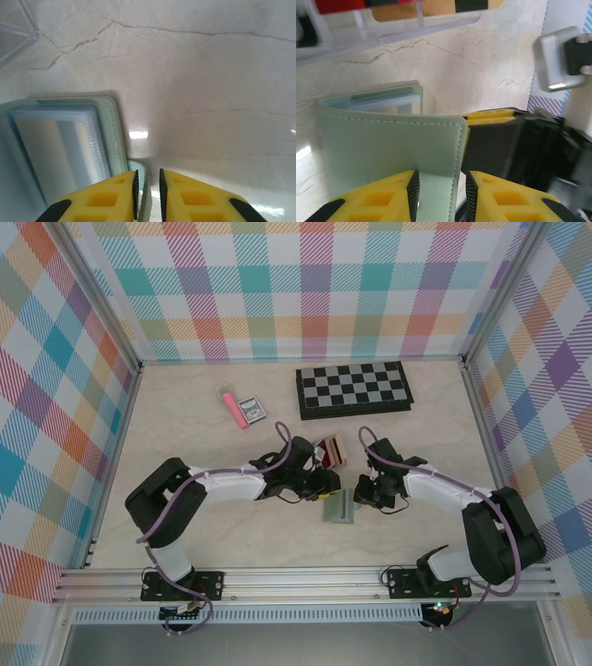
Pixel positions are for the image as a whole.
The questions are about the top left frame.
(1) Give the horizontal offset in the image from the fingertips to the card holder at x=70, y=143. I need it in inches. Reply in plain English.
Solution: The side offset from the fingertips to the card holder at x=70, y=143 works out to 1.9in to the left.
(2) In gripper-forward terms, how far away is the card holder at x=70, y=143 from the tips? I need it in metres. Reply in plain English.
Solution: Along the tool axis, the card holder at x=70, y=143 sits beyond the tool tip by 0.024m.
